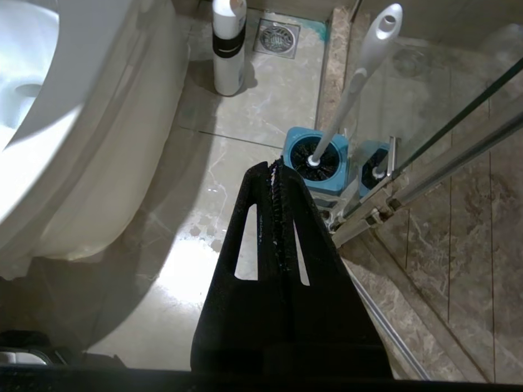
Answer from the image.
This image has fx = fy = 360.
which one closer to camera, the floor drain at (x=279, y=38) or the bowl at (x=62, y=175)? bowl
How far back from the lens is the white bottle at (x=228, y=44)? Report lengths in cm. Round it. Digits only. 65
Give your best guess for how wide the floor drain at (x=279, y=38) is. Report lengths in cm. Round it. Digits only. 10
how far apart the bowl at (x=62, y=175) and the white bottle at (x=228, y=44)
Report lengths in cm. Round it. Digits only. 42
